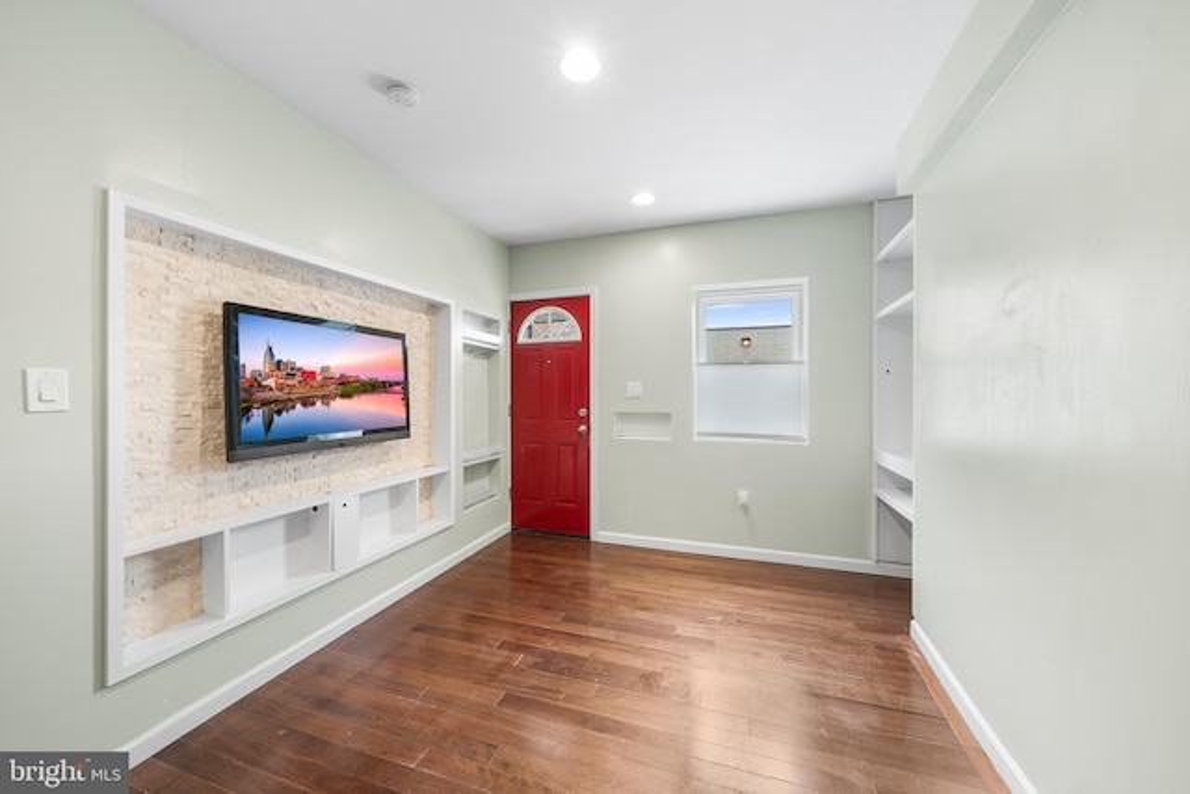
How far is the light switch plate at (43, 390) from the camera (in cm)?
133.7
